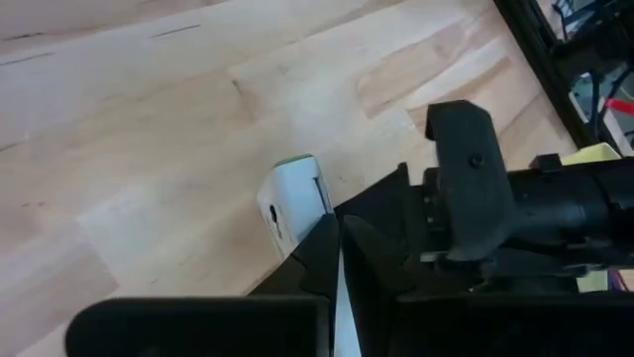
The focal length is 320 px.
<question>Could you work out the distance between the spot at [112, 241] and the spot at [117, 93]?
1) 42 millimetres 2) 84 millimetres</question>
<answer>2</answer>
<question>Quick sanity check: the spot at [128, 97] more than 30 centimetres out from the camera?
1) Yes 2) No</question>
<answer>2</answer>
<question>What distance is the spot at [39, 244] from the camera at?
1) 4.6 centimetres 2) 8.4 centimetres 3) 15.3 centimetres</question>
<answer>3</answer>
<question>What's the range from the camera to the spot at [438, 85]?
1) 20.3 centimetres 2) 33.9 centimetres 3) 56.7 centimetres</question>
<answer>2</answer>
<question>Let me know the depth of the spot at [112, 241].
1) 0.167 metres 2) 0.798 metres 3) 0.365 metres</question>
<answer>1</answer>
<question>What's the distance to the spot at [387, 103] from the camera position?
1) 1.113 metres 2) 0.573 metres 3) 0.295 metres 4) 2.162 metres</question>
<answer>3</answer>
